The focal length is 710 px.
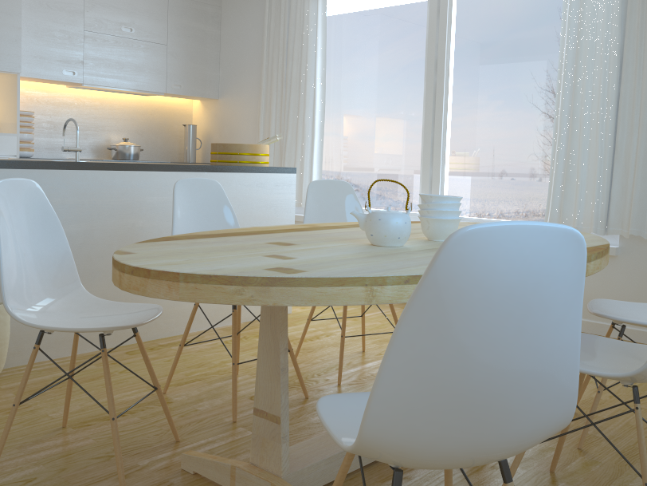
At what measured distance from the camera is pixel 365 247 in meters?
2.18

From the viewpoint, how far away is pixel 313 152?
5.68 metres

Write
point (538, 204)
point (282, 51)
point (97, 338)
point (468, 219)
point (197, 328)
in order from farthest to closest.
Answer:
point (282, 51) → point (468, 219) → point (538, 204) → point (197, 328) → point (97, 338)

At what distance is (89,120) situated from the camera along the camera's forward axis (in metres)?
5.98

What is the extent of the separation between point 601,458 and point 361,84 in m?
3.70

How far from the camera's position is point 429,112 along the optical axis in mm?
5109

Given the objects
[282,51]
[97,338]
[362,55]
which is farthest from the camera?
[282,51]

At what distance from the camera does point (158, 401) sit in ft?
9.44

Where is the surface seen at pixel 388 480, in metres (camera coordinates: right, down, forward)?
(0.20, 0.74, 2.25)

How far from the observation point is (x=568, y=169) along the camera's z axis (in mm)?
4299

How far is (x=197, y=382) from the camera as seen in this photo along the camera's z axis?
3132mm

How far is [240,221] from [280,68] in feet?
7.07

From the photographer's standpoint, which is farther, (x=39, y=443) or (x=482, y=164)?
(x=482, y=164)

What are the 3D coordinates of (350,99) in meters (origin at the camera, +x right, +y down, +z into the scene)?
(0.22, -1.15, 5.62)

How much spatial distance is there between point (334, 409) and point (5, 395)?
1922 mm

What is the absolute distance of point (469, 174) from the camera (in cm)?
497

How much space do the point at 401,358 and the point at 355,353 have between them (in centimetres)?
258

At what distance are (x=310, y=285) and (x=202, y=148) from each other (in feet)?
17.6

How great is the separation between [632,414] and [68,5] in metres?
4.73

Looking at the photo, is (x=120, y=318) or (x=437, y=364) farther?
(x=120, y=318)

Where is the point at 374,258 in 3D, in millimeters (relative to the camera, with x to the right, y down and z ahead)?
(141, 41, 1945)

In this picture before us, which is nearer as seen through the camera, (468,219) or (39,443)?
(39,443)

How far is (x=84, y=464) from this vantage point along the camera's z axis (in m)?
2.26
